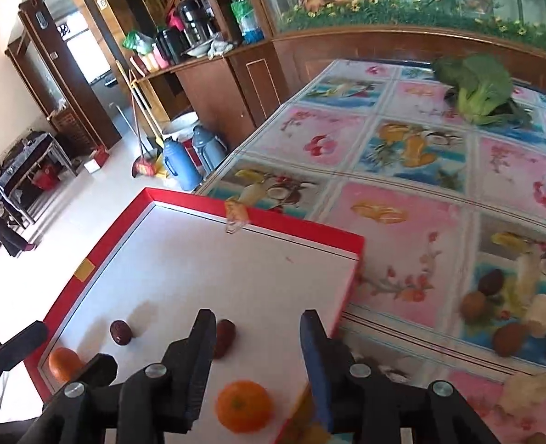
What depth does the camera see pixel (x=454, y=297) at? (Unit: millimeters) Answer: Estimated at 176mm.
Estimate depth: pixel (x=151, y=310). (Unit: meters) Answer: Its depth is about 0.228m.
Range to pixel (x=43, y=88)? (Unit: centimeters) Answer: Around 279.1cm.
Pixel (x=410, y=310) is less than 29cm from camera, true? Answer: Yep.
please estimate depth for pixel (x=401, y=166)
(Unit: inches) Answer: Its depth is about 11.2in.
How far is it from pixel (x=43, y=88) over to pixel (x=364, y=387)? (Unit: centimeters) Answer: 479.7cm
